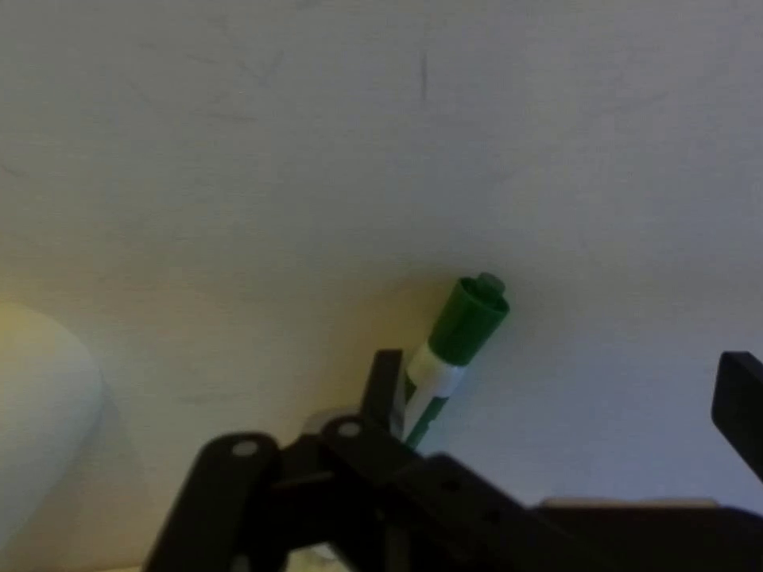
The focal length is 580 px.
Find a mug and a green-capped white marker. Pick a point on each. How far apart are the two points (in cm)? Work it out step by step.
Mug: pixel (12, 429), depth ≈ 17.0 cm
Green-capped white marker: pixel (460, 328), depth ≈ 18.0 cm
Gap across the image ≈ 13.4 cm
Depth gap = 18.0 − 17.0 = 1.0 cm
Total distance = √(gap across the image² + depth gap²) = √(13.4² + 1.0²) = 13.4 cm
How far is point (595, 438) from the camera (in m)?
0.210
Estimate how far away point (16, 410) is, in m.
0.173
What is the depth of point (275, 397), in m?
0.211
